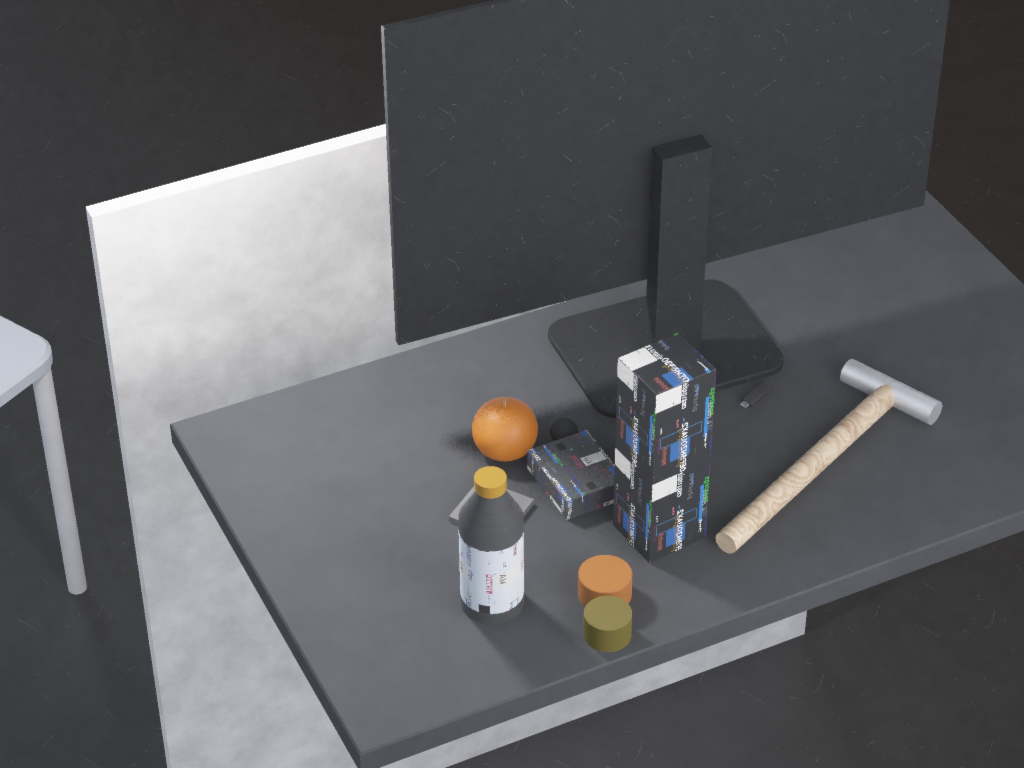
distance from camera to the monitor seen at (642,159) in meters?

2.51

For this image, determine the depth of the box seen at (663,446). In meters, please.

2.35

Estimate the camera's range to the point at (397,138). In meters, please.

2.37

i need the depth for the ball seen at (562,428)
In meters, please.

2.56

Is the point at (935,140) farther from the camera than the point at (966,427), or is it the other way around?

point at (935,140)

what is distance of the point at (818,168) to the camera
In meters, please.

2.61

